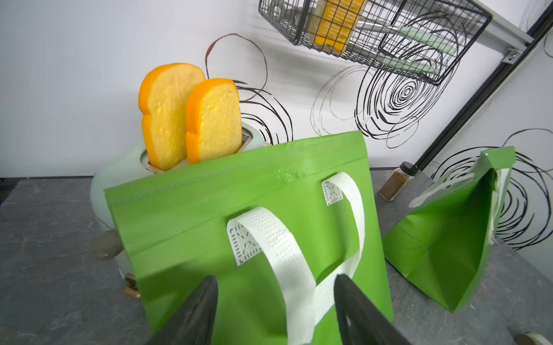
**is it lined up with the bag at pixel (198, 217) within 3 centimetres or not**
no

